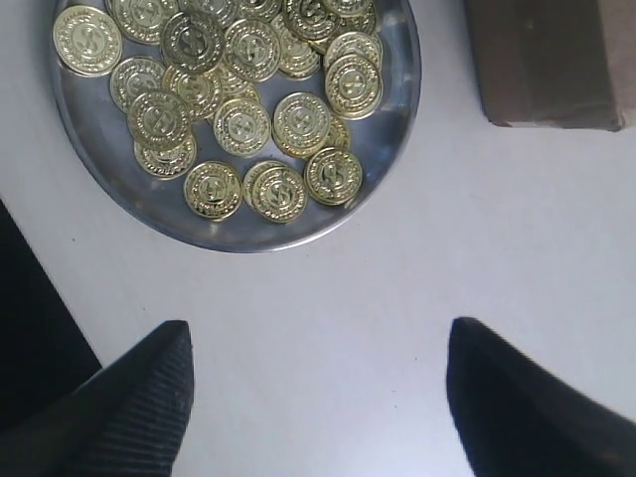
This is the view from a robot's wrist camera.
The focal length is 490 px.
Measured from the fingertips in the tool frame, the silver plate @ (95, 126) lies 12 centimetres to the left, 3 centimetres up and 17 centimetres forward.
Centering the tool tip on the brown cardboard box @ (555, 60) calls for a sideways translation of 12 centimetres to the right.
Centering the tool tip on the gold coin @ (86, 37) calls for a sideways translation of 12 centimetres to the left.
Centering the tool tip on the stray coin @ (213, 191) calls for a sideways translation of 6 centimetres to the left.
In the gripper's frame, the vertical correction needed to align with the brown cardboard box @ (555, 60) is 6 centimetres up.
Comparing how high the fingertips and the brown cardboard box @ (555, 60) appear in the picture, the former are lower.
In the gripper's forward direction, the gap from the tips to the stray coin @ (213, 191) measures 18 centimetres.
